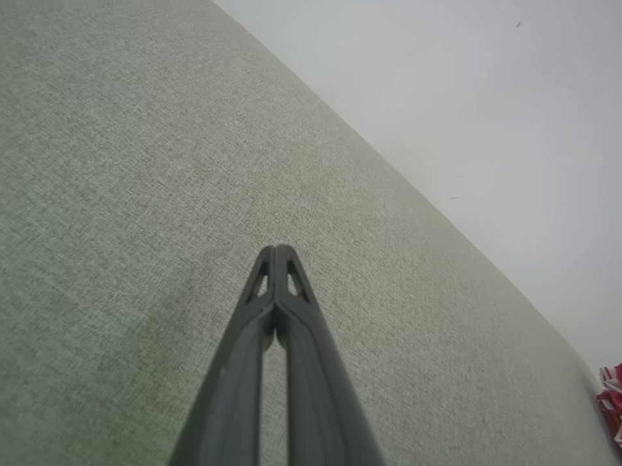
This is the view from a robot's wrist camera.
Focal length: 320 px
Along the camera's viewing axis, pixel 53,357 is 9.6 centimeters out.
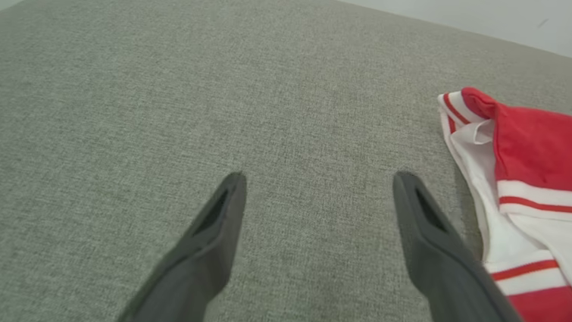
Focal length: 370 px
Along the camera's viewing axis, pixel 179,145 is 19.5 centimeters out.
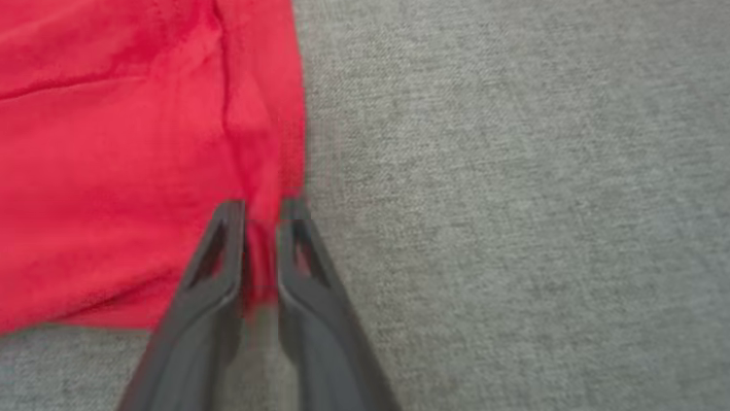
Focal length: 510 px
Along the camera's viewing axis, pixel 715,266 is 11.4 centimeters out.
